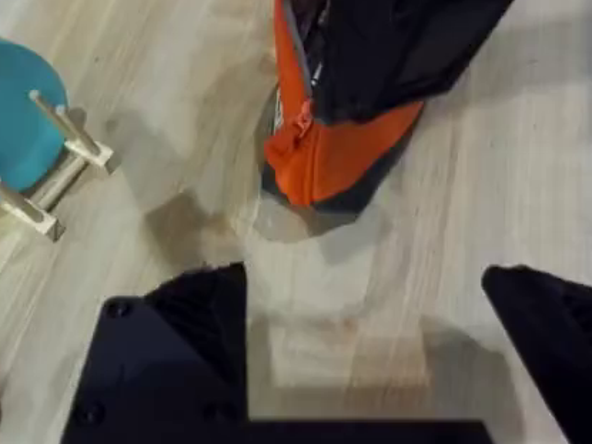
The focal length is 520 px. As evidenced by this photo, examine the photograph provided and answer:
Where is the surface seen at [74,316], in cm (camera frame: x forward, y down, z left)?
(35.7, 6.7, 15.8)

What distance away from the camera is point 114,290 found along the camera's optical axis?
0.363m

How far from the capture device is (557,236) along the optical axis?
0.362 meters

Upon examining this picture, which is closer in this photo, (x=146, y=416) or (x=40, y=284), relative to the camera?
(x=146, y=416)

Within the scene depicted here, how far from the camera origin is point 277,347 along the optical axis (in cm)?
34.1

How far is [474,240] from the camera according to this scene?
364 mm

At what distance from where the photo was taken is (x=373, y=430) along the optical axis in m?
0.076

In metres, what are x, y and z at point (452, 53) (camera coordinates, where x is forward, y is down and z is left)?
(0.160, -0.050, -0.046)

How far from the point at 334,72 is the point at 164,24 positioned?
345 mm

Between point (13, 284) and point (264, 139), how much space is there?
0.220m

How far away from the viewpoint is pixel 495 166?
38.6 centimetres

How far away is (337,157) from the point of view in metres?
0.330

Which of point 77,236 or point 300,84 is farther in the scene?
point 77,236

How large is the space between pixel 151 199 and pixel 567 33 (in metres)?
0.348

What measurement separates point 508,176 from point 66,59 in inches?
15.01

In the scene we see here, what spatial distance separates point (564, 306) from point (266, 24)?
0.363 m

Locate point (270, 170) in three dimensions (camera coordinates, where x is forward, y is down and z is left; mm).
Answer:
(381, -38, 19)

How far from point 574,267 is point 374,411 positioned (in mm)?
160

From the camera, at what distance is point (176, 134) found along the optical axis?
0.415 metres

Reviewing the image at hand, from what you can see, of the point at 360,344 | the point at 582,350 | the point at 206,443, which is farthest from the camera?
the point at 360,344

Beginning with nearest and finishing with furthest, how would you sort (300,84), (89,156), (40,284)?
(300,84) → (40,284) → (89,156)

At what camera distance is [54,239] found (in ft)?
1.247

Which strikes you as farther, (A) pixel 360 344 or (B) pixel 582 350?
(A) pixel 360 344
